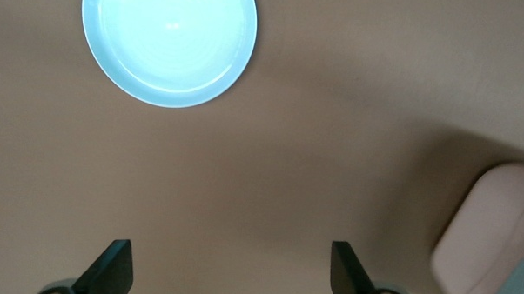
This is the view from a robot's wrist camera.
What horizontal-and-vertical displacement aligns the gripper with the light blue plate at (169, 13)? Use cm.
8.1 cm to the left, then 17.4 cm up
Along the approach direction, how far is the light blue plate past the fingertips? Use cm.
21.9 cm
